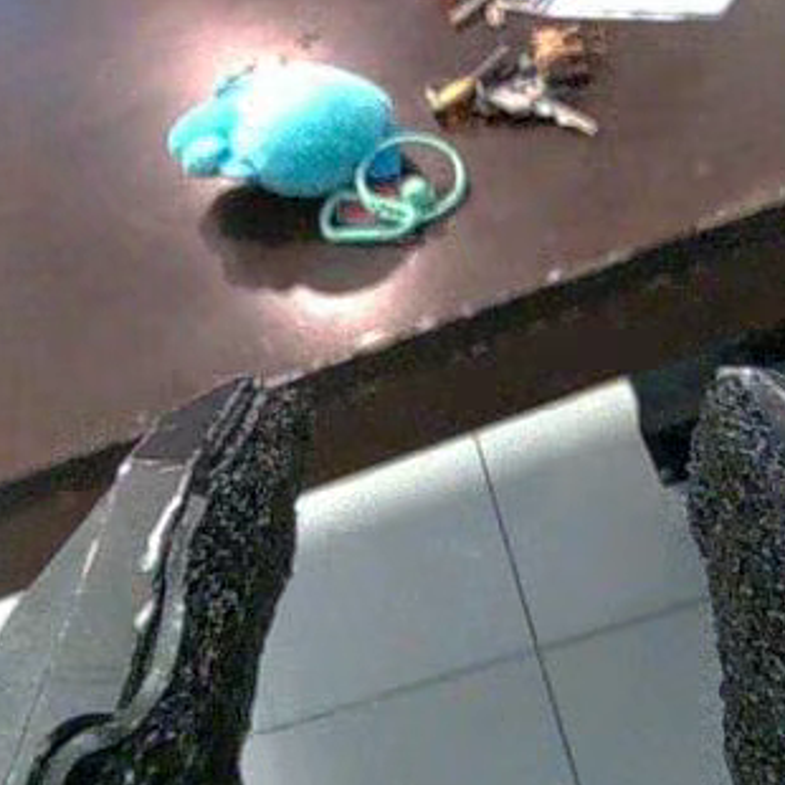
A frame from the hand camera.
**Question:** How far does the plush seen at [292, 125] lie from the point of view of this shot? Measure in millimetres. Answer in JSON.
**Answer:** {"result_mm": 383}

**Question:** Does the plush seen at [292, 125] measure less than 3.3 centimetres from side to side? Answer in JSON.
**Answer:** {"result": false}

